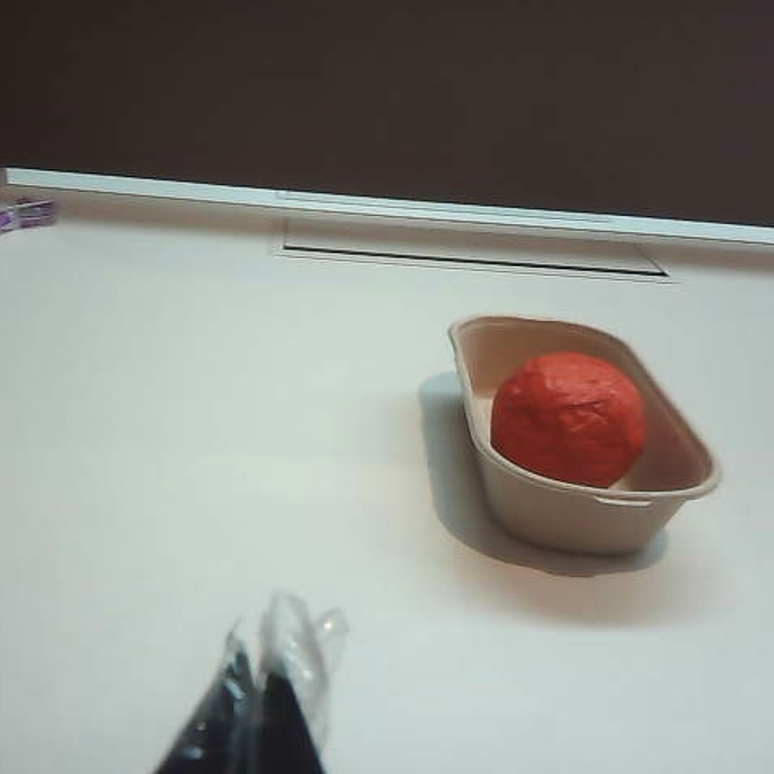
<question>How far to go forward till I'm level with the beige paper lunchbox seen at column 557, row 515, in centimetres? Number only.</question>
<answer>19.9</answer>
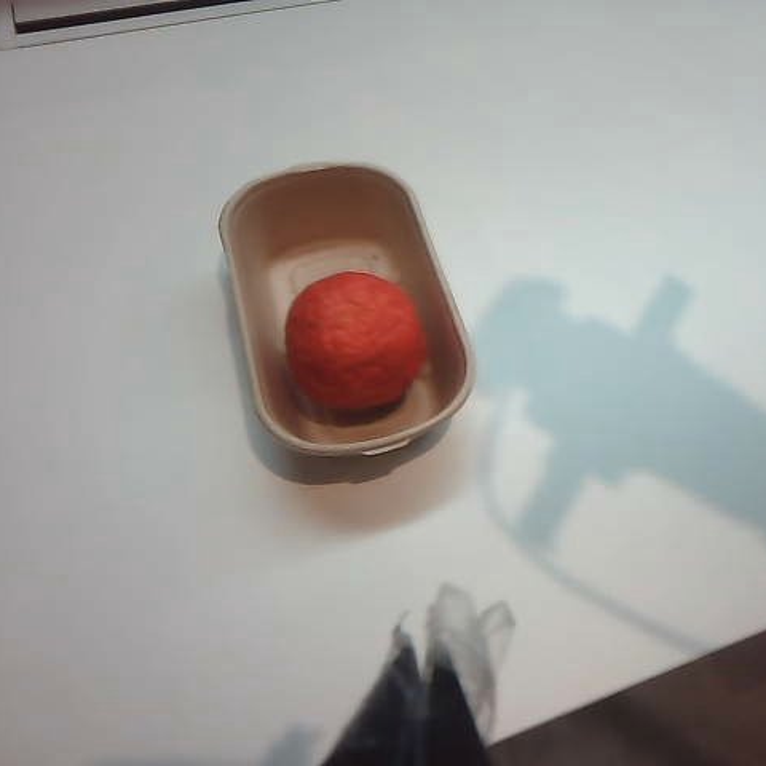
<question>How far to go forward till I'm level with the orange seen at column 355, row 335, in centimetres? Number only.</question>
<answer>26.5</answer>
